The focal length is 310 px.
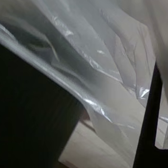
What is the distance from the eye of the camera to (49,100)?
407mm

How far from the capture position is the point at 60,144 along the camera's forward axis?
1.388 ft

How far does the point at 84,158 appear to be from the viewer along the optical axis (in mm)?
889

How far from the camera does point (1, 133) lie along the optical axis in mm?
365

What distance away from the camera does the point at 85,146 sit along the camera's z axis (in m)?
0.806

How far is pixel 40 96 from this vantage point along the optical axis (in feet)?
1.312

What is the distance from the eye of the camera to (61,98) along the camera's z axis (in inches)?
16.51
